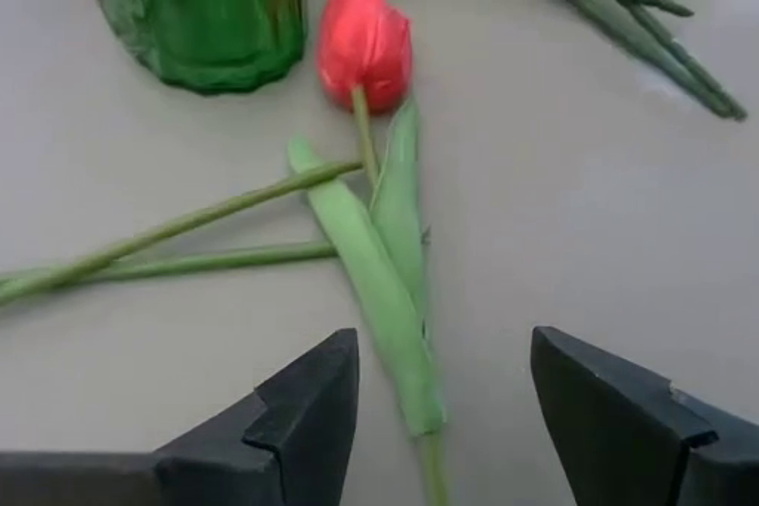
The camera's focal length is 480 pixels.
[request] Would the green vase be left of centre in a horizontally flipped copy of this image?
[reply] no
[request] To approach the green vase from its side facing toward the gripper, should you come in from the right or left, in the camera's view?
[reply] right
